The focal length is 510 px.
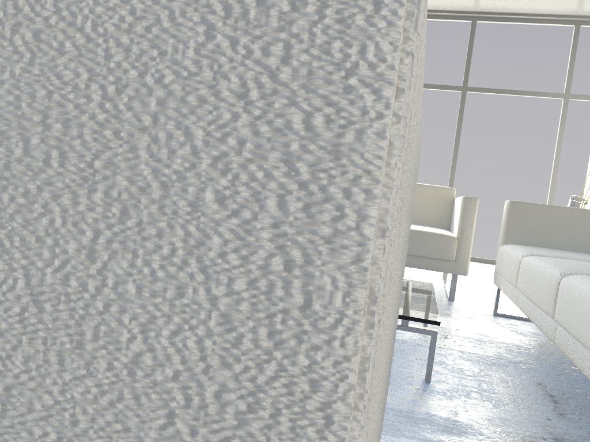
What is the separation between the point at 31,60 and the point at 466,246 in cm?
285

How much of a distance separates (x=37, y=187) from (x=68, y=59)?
0.05m

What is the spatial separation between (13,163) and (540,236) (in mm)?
2692

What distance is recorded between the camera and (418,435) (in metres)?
1.14

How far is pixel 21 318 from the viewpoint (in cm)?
18

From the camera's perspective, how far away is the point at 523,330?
2340mm

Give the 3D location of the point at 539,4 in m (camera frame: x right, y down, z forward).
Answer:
(2.27, -2.02, 4.76)

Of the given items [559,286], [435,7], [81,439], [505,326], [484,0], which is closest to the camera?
[81,439]

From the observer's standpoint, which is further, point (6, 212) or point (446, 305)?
point (446, 305)

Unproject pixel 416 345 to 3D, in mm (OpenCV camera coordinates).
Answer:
(444, 454, 1862)

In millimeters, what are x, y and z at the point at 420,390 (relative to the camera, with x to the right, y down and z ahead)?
(348, 470, 1414)

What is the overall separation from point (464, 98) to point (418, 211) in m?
2.30

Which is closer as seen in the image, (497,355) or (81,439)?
(81,439)

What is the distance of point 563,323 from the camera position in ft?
4.49

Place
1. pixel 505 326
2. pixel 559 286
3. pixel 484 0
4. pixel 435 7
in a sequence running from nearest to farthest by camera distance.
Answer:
pixel 559 286
pixel 505 326
pixel 484 0
pixel 435 7

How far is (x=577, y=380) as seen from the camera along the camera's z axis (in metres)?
1.68

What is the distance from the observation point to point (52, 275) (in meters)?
0.18

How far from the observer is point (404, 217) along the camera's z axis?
0.30 m

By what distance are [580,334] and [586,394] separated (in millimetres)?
467

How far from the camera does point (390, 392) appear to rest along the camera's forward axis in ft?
4.49

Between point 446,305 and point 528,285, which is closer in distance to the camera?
point 528,285

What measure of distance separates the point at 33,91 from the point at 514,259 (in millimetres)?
2192

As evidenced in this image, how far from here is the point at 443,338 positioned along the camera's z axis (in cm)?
201
